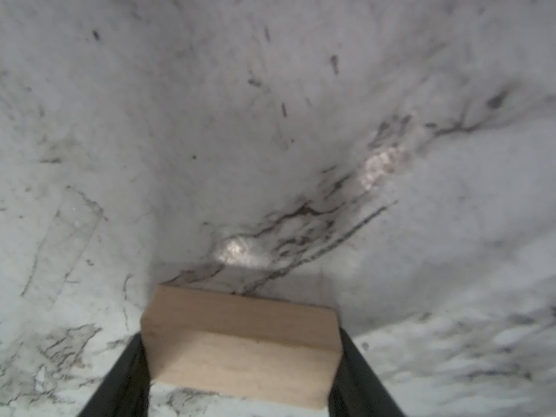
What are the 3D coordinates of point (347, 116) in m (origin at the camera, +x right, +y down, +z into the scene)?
(0.015, -0.020, 0.065)

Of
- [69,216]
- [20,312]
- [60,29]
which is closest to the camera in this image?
[60,29]

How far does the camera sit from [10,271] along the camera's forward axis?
0.090m

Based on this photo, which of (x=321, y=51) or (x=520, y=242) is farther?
(x=520, y=242)

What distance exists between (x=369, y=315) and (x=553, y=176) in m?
0.057

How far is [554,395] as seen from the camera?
112 mm

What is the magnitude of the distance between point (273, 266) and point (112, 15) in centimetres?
7.3

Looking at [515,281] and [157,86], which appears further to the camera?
[515,281]

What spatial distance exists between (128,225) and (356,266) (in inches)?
2.72

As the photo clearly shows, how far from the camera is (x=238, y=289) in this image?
0.091 metres

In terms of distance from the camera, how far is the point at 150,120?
0.211 ft

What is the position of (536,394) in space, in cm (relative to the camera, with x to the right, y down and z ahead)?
(8.7, 5.9, 11.2)

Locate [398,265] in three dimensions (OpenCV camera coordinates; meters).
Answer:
(0.033, 0.015, 0.085)

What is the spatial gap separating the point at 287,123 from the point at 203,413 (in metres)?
0.130

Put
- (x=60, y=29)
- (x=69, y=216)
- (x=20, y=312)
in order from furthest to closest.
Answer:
(x=20, y=312)
(x=69, y=216)
(x=60, y=29)

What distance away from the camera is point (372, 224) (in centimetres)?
7.9

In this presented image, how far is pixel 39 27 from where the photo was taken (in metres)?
0.054

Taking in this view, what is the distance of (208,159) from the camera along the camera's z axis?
0.069 metres

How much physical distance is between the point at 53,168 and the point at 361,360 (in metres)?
0.100

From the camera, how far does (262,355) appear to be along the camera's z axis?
0.084 metres

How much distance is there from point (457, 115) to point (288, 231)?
0.047 metres

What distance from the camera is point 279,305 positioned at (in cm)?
9.1
